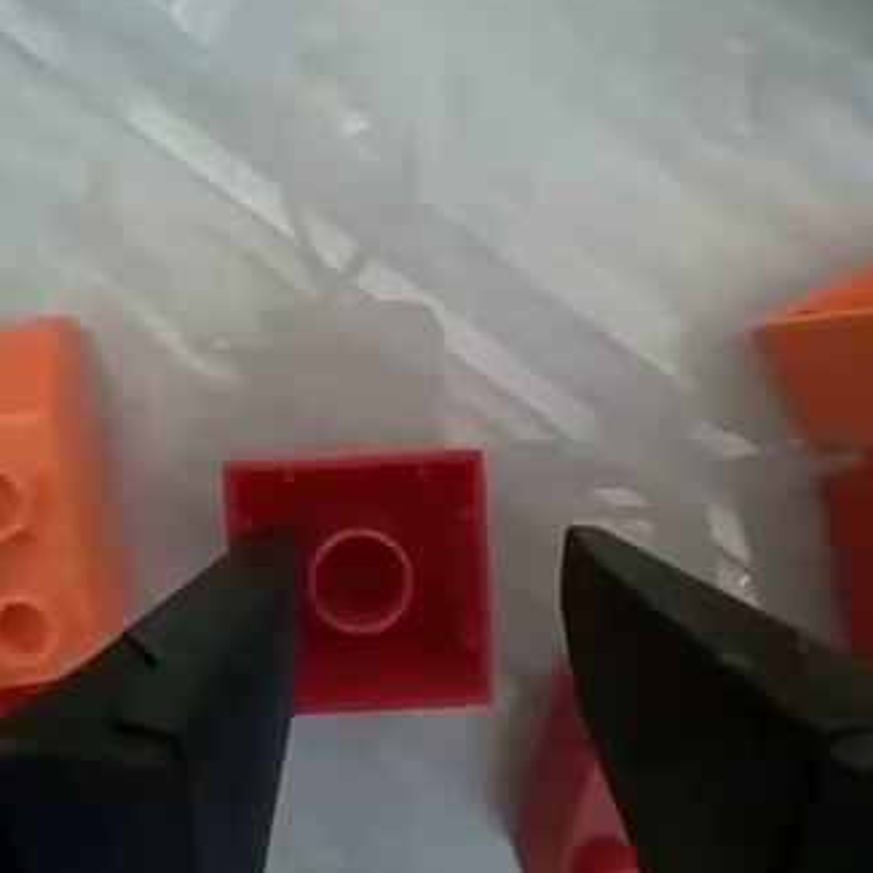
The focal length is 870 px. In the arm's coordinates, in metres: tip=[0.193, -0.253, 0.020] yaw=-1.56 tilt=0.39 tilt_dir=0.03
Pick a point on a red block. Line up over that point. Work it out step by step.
Red block: pixel (381, 512)
Where the gripper would land: (422, 576)
Gap right in the image ≈ -0.005 m
Gap up in the image ≈ 0.008 m
Image right, in the arm's axes = (cos(yaw), sin(yaw)) = (cos(-1.56), sin(-1.56)) = (0.011, -1.000)
Image up, in the arm's axes = (-sin(yaw), cos(yaw)) = (1.000, 0.011)
Move = gap right × image right + gap up × image up = -0.005 × (0.011, -1.000) + 0.008 × (1.000, 0.011) = (0.008, 0.005) m
Target = tip + move = (0.193, -0.253) + (0.008, 0.005) = (0.201, -0.248) m
Length of the move = √(0.008² + 0.005²) = 0.009 m
Lined up already (within 0.02 m)? 0.009 < 0.02, so yes
